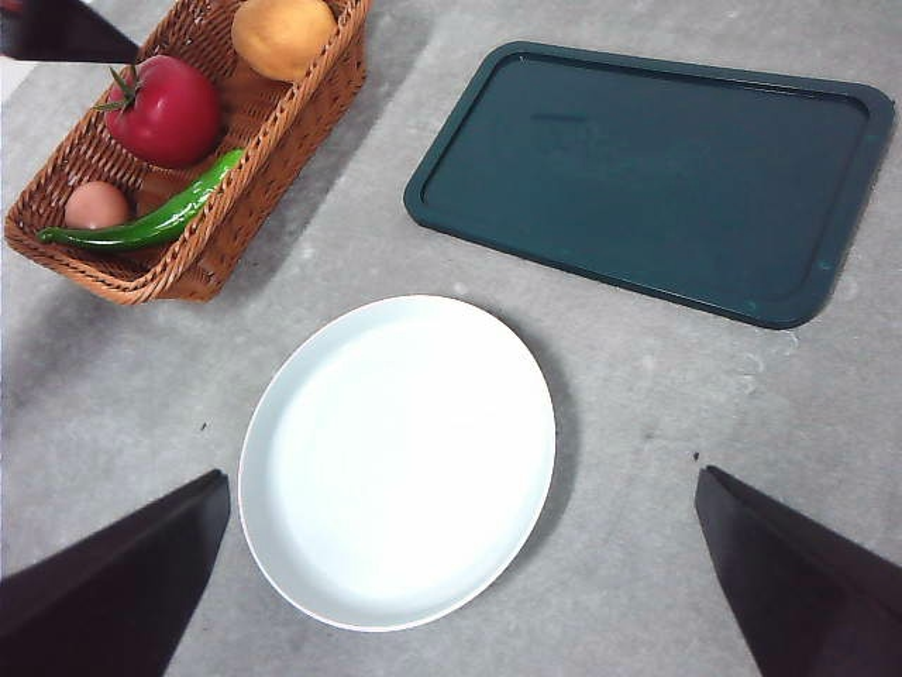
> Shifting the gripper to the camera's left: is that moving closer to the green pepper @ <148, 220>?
yes
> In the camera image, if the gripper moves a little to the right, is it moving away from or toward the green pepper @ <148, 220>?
away from
